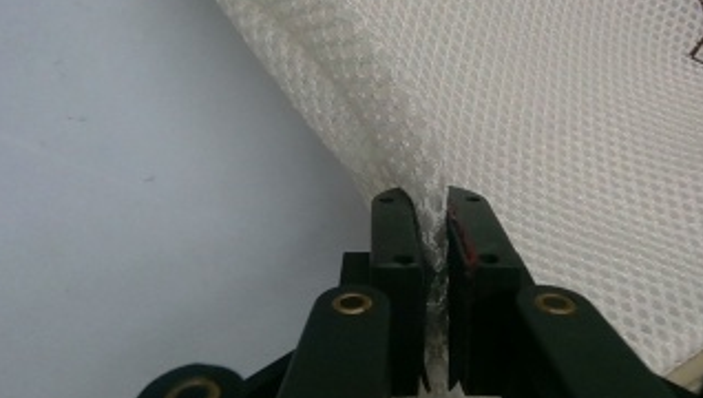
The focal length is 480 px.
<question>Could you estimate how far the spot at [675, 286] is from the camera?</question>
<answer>13.8 centimetres from the camera.</answer>
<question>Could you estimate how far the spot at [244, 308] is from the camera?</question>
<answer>13.1 centimetres from the camera.</answer>
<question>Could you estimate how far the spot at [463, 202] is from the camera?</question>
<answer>10.2 centimetres from the camera.</answer>
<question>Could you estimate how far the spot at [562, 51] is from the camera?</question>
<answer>17.8 centimetres from the camera.</answer>
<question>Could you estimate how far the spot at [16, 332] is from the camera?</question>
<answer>12.6 centimetres from the camera.</answer>
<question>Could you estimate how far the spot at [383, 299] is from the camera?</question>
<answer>7.1 centimetres from the camera.</answer>
